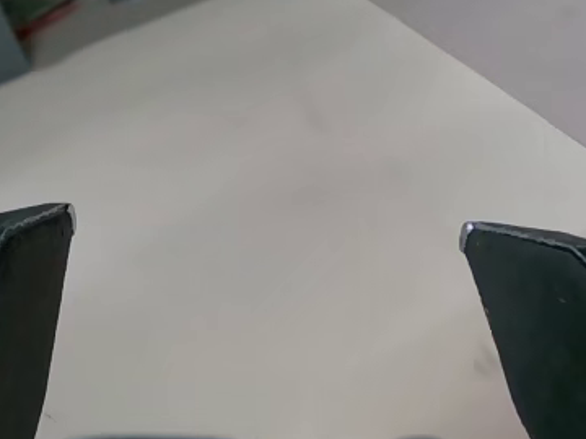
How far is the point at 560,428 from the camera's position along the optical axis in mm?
84

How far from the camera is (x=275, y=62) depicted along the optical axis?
343mm

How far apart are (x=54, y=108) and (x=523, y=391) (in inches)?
11.83

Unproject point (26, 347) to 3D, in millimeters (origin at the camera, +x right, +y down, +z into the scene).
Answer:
(-33, 16, 78)

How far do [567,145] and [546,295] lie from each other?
230mm

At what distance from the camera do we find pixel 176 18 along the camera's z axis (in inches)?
14.64

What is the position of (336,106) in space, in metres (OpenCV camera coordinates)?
(0.021, -0.055, 0.319)

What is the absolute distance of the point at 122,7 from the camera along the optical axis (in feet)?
1.249

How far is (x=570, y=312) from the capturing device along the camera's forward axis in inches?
3.18

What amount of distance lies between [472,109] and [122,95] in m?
0.176

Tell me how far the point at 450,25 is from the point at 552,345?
299 millimetres

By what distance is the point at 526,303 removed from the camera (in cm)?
9.1

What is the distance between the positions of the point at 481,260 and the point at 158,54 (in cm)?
28.8

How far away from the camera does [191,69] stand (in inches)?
13.57

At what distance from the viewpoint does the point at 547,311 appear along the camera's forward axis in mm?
86

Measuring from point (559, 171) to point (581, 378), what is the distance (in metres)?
0.224

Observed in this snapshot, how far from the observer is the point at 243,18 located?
368mm

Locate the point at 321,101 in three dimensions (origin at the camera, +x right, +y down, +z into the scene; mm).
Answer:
(14, -58, 322)
